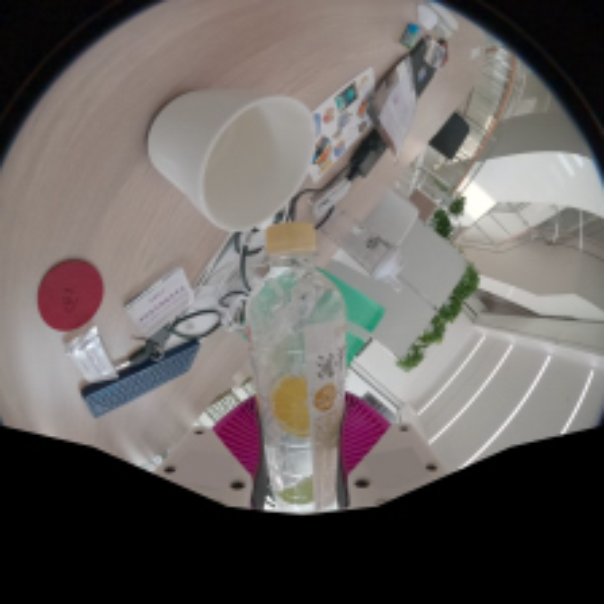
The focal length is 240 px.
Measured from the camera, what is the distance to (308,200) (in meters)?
0.415

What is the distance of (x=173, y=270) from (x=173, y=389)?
38.2cm

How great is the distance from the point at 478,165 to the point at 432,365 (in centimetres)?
651.9

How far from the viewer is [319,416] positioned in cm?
11.2

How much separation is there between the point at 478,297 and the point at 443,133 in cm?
841.7

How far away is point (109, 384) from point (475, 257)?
25.585 feet

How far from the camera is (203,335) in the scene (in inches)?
17.10

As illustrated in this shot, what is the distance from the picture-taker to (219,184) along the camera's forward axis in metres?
0.140

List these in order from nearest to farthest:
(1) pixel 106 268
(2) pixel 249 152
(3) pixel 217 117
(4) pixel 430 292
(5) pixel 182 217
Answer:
(3) pixel 217 117 < (2) pixel 249 152 < (1) pixel 106 268 < (5) pixel 182 217 < (4) pixel 430 292

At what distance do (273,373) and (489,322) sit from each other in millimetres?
9080

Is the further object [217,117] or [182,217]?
[182,217]

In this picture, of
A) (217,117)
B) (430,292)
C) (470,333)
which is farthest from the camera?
(470,333)

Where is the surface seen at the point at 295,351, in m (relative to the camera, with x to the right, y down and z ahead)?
(-0.003, 0.024, 0.107)

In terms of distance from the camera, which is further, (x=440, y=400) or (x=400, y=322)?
(x=440, y=400)

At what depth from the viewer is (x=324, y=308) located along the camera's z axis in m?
0.110

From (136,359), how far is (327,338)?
33.1 centimetres

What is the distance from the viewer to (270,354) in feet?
0.361

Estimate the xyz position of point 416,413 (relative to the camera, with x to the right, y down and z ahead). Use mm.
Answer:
(4133, 4080, 7075)

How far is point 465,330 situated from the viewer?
6.984m

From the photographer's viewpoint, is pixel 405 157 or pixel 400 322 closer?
pixel 405 157

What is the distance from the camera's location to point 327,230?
50.8 cm

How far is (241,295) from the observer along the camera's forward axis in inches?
16.95

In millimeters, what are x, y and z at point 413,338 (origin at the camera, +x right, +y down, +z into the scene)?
(1361, 457, 2627)
